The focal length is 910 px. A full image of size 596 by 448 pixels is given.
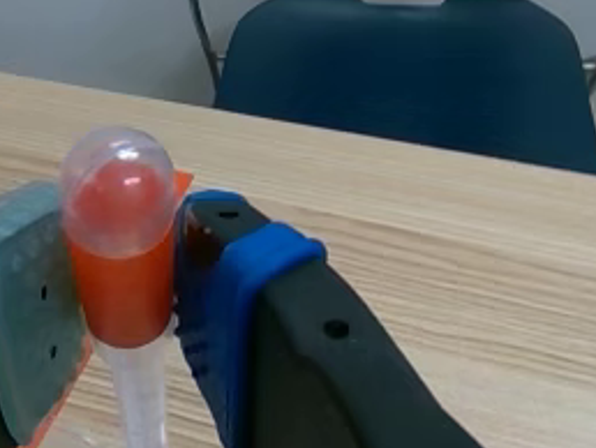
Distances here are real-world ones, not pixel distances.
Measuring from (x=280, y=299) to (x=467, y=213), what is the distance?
43.8 centimetres

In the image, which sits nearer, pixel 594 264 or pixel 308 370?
pixel 308 370

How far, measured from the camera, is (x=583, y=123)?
3.420 ft

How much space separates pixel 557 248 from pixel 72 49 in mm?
901

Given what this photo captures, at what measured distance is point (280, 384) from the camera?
86 mm

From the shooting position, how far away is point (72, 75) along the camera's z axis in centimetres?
125.9

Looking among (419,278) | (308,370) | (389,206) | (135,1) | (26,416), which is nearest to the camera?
(308,370)

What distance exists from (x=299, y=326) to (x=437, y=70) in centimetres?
103.8

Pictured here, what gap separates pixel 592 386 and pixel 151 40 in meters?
0.961

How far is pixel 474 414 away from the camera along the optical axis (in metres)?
0.426

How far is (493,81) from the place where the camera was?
107.7 centimetres

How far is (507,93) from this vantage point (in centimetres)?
106.7

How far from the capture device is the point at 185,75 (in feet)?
4.359

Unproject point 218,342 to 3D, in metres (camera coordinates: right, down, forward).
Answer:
(-0.009, 0.013, 0.097)

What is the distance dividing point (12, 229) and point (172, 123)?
1.594ft

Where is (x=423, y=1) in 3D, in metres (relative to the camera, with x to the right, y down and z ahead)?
(0.160, -0.287, 1.172)

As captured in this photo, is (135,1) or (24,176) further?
(135,1)

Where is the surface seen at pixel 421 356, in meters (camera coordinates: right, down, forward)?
(0.059, 0.064, 0.448)

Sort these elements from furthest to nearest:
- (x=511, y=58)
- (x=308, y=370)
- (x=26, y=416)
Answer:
(x=511, y=58) → (x=26, y=416) → (x=308, y=370)

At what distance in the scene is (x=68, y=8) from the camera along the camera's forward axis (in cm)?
118.7

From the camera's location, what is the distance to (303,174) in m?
0.538
